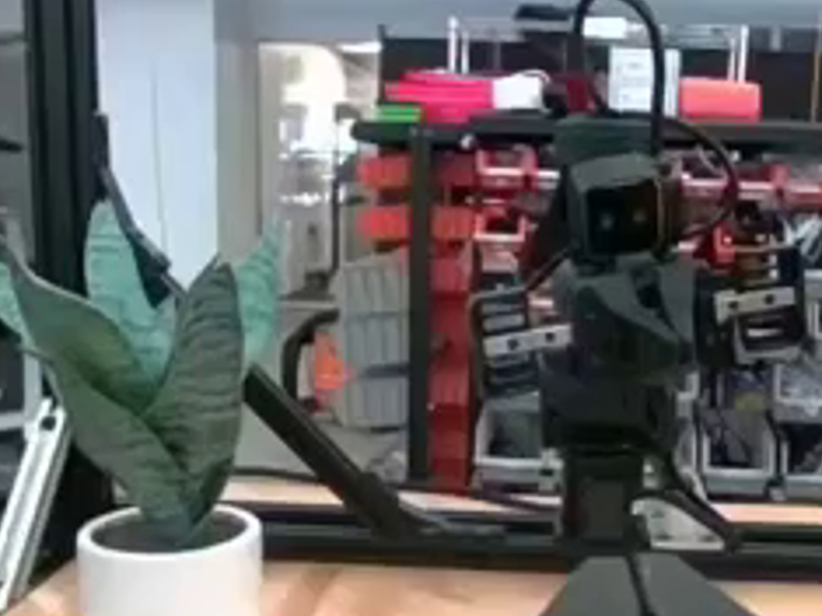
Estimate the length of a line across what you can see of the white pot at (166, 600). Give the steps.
Real size: about 9.4 cm
Edges: (78, 600), (260, 600)
Size in pixels = 260 - 78 = 182 px
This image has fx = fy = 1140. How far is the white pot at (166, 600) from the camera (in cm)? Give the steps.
Depth = focal length * real size / size in pixels = 1140 * 9.4 / 182 = 58.9 cm
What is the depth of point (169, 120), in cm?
516.7
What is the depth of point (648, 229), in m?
0.622
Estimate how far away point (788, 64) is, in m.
4.632
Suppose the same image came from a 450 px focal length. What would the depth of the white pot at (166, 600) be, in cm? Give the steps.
Depth = focal length * real size / size in pixels = 450 * 9.4 / 182 = 23.2 cm
